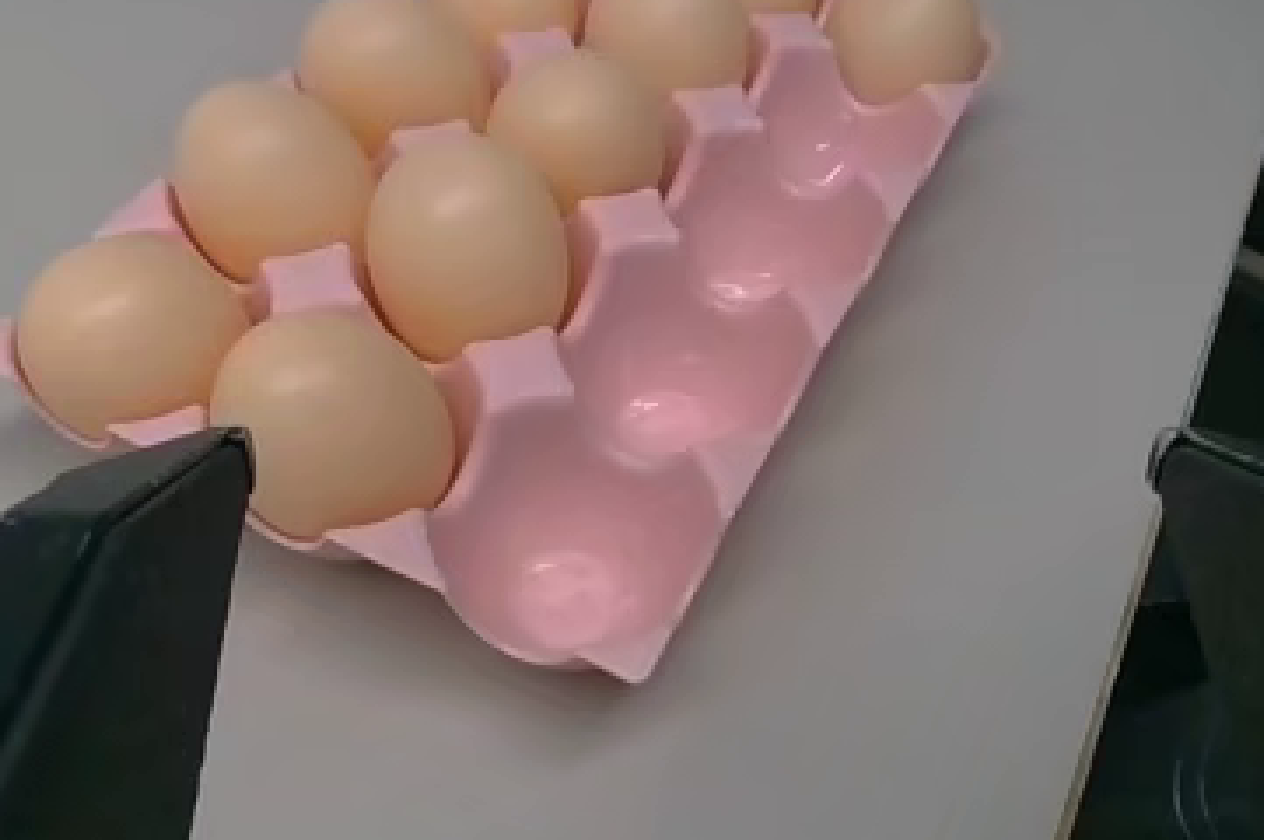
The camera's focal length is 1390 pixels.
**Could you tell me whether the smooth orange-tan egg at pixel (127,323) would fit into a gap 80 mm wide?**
Yes.

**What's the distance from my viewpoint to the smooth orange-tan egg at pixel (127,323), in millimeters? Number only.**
235

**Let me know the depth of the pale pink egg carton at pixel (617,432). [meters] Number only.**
0.269

